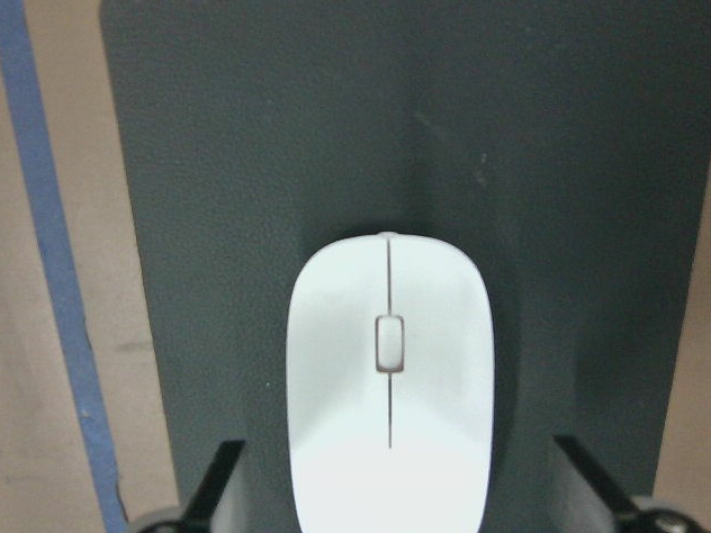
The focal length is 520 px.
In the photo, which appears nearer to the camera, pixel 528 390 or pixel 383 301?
pixel 383 301

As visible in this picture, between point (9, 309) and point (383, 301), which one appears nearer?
point (383, 301)

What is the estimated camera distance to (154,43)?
0.140 metres

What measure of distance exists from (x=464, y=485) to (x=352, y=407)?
4.1 cm

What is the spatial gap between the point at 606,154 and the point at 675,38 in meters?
0.033

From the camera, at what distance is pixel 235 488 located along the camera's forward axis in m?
0.133

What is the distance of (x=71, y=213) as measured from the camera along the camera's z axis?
15.6cm

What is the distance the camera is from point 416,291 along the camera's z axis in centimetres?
14.3

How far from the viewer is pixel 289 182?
151 mm

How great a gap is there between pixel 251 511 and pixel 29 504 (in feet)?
0.267

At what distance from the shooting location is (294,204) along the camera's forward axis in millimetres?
153

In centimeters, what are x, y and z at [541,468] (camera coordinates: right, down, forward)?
(6.3, 6.9, 17.7)

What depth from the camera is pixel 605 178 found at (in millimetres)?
147

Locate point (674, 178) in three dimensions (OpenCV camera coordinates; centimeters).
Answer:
(9.0, -2.5, 14.7)

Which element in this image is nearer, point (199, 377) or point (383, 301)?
point (383, 301)

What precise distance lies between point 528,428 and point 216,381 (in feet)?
0.341

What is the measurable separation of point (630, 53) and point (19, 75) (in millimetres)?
166

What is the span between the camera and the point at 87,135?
0.487ft

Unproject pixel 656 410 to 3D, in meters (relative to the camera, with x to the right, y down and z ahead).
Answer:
(0.098, 0.047, 0.169)

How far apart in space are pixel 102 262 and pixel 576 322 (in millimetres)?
146

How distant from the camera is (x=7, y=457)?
0.183 m
